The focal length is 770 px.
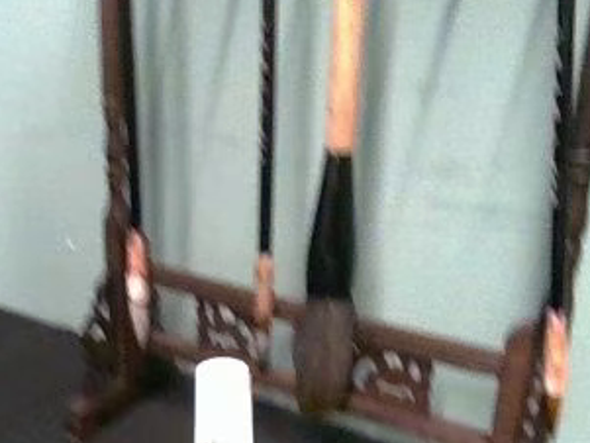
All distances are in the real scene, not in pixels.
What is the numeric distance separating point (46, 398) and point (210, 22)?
0.271 metres

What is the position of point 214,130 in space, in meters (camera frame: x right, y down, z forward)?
(-0.051, -0.057, 0.485)

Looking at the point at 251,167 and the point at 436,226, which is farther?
the point at 251,167

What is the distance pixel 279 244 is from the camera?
1.581 ft

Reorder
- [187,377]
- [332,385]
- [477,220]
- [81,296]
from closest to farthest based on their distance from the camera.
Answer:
[332,385] < [477,220] < [187,377] < [81,296]

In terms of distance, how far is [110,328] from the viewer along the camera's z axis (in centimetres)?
46.9

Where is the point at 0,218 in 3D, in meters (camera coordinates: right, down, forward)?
(-0.243, -0.003, 0.613)

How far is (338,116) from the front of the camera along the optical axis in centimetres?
35.6

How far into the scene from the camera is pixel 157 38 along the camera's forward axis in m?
0.484

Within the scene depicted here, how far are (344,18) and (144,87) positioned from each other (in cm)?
19.7

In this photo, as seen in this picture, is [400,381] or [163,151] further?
[163,151]

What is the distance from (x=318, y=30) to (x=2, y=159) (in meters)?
0.297

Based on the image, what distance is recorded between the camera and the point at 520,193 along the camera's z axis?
1.322ft

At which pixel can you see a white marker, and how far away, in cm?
(224, 412), 16.4 cm

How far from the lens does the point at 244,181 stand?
48.5cm

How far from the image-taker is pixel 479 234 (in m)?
0.419

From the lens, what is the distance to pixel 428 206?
0.427m

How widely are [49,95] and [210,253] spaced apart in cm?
17.1
